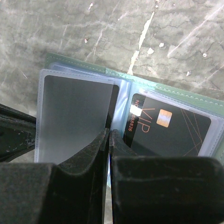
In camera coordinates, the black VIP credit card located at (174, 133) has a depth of 12.3 centimetres.
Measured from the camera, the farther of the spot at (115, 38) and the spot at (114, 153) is the spot at (115, 38).
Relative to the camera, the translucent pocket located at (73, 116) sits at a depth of 13.8 centimetres.
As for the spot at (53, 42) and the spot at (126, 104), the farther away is the spot at (53, 42).
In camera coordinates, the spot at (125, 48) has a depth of 13.7 centimetres.
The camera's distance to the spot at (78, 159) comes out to 8.5 centimetres.
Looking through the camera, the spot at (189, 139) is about 12.0 centimetres away.
